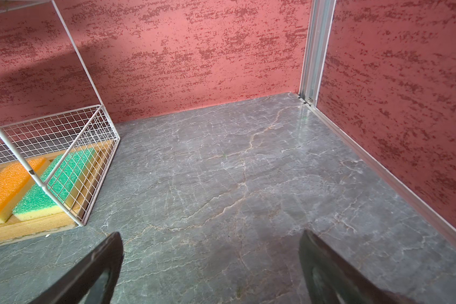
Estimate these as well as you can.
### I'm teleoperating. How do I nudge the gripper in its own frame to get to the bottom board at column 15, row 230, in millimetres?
left: 252, then down: 120, then forward: 103

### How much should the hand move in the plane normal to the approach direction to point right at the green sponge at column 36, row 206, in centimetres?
left: 22.6, then down: 9.5

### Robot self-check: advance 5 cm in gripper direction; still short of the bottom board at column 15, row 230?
yes

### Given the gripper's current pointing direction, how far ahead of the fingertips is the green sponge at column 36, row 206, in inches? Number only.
4.7

